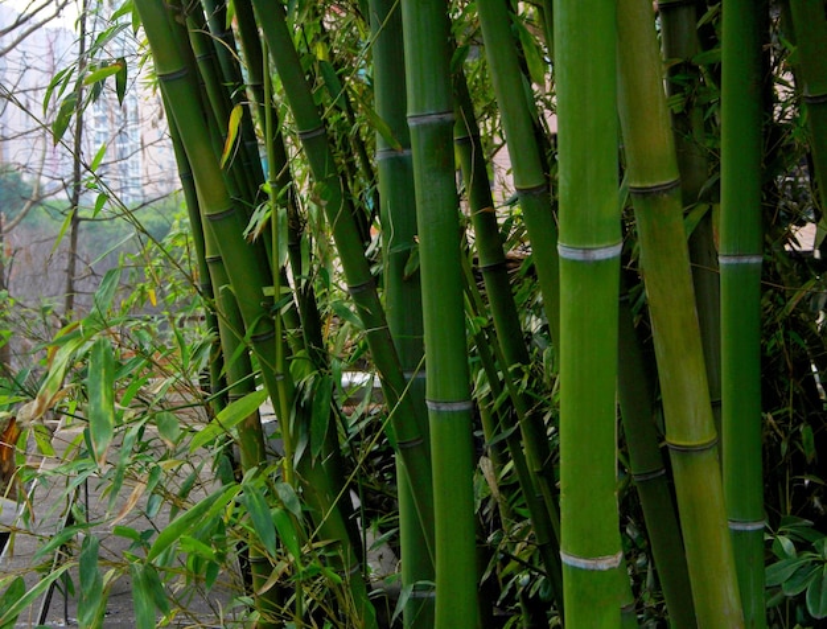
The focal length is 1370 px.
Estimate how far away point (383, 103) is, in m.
1.859
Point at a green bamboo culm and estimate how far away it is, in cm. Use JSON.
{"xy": [510, 346], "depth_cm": 211.5}
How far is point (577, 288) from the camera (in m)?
1.361
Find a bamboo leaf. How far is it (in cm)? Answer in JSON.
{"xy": [101, 398], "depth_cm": 163.5}
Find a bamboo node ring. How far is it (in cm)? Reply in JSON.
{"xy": [589, 253], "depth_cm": 134.9}
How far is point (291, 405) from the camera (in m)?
1.832
